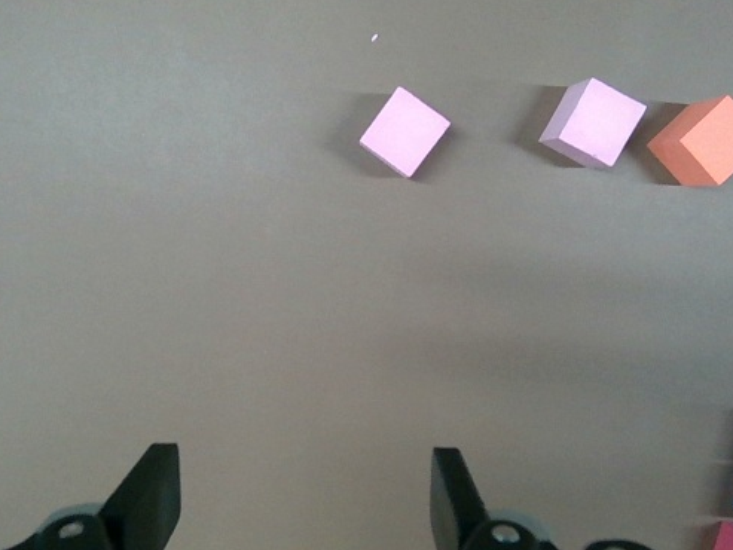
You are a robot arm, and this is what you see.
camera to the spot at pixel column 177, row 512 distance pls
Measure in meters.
0.172m
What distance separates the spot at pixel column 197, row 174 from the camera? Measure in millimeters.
600mm
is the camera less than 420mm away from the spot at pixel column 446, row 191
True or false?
false
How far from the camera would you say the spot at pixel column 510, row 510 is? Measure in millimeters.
674mm
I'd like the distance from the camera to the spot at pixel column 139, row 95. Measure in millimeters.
585mm
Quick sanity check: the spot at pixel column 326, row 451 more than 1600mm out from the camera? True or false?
false
